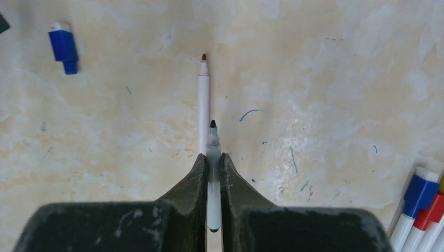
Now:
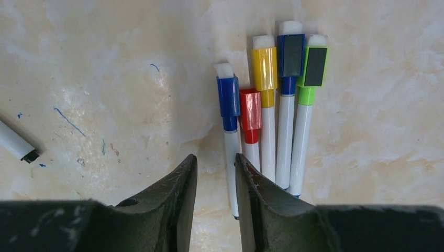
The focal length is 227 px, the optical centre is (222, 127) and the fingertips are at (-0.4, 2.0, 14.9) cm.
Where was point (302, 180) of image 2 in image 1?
out of view
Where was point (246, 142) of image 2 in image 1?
[416, 227]
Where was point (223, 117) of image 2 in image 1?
[407, 202]
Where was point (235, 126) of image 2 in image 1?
[415, 212]
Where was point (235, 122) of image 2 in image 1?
[417, 209]
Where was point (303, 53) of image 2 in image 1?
out of view
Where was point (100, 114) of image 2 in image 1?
[318, 163]
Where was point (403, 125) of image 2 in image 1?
out of view
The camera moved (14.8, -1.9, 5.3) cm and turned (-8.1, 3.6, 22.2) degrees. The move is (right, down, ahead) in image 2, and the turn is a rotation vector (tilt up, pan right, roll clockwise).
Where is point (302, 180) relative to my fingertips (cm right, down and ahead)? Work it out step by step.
Same point in image 1: out of view, so can't triangulate
Depth ≈ 16.4 cm
Right of the camera = (x - centre x) · depth / focal length = (302 - 222) · 16.4 / 227 = 5.8 cm
Down from the camera = (y - centre y) · depth / focal length = (180 - 127) · 16.4 / 227 = 3.8 cm
Offset = (right, down, depth) - fingertips = (5.8, 3.8, 16.4) - (-0.4, 2.0, 14.9) = (6.2, 1.8, 1.5) cm
Between the fingers? no
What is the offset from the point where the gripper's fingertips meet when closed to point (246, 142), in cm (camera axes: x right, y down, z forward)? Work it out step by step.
Same point in image 1: (416, 227)
Lens distortion: small
Without the rotation = (416, 227) rotated by (8.1, -3.6, -22.2) degrees = (403, 117)
Parallax in x = 403 - 246 = 157 px
Pixels from centre = 403 - 222 = 181 px
Depth = (focal length · move right - pixels from centre · move ahead) / parallax = (227 · 14.8 - 181 · 5.3) / 157 = (3359.6 - 959.3) / 157 = 2400.3 / 157 = 15.3 cm
Right of the camera = (x - centre x) · depth / focal length = (246 - 222) · 15.3 / 227 = 1.6 cm
Down from the camera = (y - centre y) · depth / focal length = (142 - 127) · 15.3 / 227 = 1.0 cm
Offset = (right, down, depth) - fingertips = (1.6, 1.0, 15.3) - (-0.4, 2.0, 14.9) = (2.0, -1.0, 0.4) cm
Between the fingers? maybe
